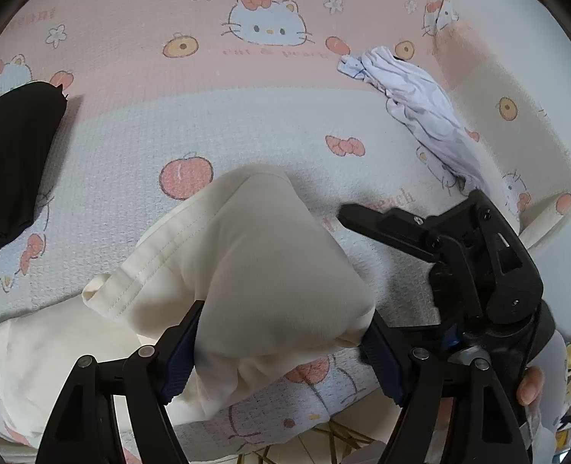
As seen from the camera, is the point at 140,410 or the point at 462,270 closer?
the point at 140,410

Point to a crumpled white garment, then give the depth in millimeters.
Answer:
(419, 107), 299 millimeters

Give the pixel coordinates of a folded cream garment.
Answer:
(256, 271)

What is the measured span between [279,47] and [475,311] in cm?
44.8

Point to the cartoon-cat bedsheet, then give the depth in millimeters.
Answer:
(248, 134), 231 millimeters

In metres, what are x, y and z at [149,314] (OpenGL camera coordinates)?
(-0.086, -0.052, -0.124)

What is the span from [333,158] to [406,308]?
173 mm

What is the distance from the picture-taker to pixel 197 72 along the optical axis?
257 millimetres

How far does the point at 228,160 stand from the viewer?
0.214m

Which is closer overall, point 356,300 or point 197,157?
point 356,300

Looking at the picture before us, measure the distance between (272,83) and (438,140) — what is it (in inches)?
10.47

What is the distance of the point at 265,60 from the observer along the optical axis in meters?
0.295

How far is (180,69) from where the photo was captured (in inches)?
10.01

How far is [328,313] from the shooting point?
0.084 m

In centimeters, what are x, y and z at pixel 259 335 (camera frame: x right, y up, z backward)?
(-1.0, -4.0, -8.4)

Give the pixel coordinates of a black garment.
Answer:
(16,153)

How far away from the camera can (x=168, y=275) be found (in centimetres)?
13.0

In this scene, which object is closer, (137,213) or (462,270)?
(462,270)

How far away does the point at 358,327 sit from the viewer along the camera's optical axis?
3.52 inches

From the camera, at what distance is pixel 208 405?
0.098 meters

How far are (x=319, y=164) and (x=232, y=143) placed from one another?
91 mm
